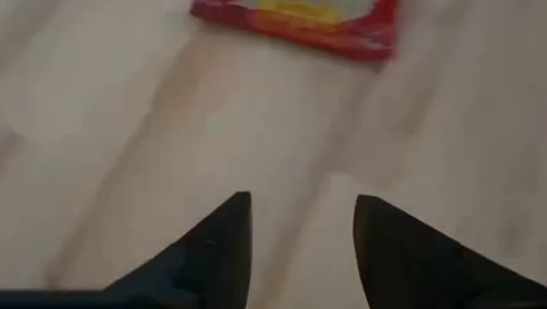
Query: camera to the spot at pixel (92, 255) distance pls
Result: Around 27.3cm.
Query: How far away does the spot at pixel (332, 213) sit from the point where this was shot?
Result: Around 30.1cm.
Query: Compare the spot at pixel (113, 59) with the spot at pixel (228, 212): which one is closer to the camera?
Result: The spot at pixel (228, 212).
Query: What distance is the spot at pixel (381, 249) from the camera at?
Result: Around 8.6cm.
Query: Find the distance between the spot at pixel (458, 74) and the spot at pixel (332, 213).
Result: Around 16.1cm.
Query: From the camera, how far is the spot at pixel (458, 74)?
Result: Around 34.6cm.
